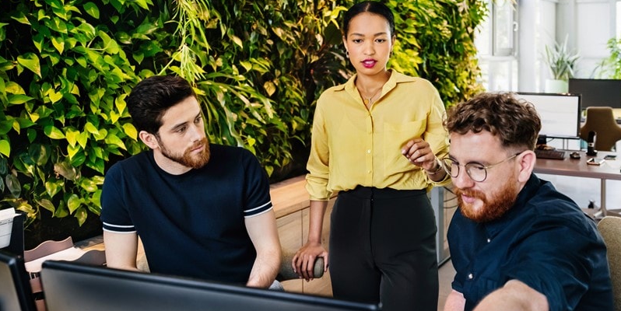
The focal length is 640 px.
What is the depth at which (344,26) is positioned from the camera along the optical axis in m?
2.73

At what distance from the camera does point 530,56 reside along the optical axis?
35.6ft

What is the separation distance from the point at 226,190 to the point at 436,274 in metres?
1.05

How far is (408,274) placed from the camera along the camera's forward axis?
2.55m

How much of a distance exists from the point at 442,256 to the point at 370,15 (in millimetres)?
2607

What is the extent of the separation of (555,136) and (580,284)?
371cm

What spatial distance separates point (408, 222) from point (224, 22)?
1.45 m

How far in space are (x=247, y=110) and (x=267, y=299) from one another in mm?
2589

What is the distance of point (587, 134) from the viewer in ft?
21.7

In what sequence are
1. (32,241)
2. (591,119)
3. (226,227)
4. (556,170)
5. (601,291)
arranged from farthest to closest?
(591,119), (556,170), (32,241), (226,227), (601,291)

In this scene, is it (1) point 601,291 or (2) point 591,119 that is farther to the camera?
(2) point 591,119

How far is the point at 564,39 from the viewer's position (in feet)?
40.0

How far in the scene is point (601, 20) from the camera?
1196 centimetres

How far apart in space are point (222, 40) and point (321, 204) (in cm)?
108

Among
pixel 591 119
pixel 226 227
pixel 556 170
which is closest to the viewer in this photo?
pixel 226 227

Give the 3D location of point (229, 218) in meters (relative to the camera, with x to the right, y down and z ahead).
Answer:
(-0.27, 0.21, 2.16)

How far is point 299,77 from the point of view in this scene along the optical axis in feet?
12.9

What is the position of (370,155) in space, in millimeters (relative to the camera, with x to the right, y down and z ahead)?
(246, 2, 2623)

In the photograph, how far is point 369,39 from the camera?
102 inches

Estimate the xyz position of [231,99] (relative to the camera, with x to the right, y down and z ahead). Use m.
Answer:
(-0.39, -0.28, 3.21)

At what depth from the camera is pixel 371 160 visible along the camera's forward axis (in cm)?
262

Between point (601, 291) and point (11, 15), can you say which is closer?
point (601, 291)

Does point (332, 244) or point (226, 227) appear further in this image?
point (332, 244)
